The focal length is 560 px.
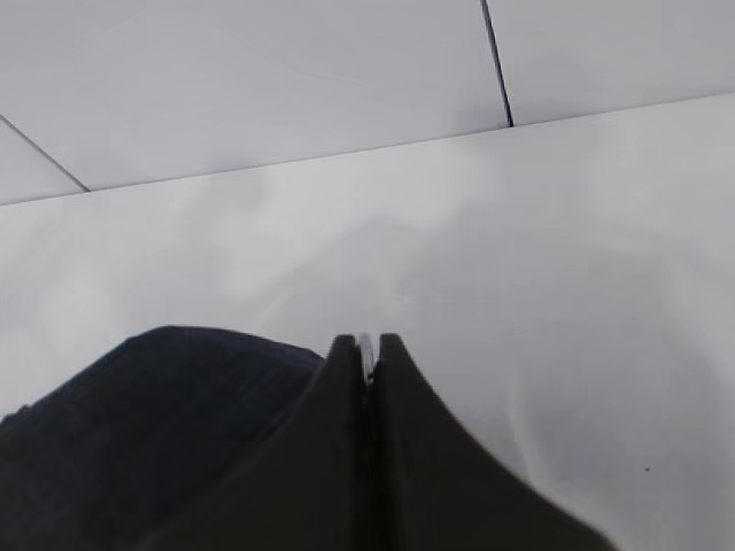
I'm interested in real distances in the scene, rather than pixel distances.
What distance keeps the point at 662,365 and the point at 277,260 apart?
28.0 centimetres

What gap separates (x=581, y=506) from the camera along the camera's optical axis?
0.910 ft

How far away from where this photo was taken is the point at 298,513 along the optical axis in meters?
0.062

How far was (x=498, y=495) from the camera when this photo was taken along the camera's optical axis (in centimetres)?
6.6

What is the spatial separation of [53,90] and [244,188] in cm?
17.2

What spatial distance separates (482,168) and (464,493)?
14.75 inches

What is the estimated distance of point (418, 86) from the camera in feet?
1.359

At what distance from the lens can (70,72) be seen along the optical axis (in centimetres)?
45.1

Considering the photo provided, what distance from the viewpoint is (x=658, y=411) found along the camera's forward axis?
0.288 m

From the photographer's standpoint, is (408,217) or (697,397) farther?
(408,217)

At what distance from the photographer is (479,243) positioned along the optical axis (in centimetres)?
38.6

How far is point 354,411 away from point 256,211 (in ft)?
1.382

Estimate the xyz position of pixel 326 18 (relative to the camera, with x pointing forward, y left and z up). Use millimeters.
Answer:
(374, 29, 156)

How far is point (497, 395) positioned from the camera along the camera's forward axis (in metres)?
0.323

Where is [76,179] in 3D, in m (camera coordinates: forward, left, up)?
(0.590, 0.305, 0.078)

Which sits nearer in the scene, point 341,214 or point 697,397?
point 697,397
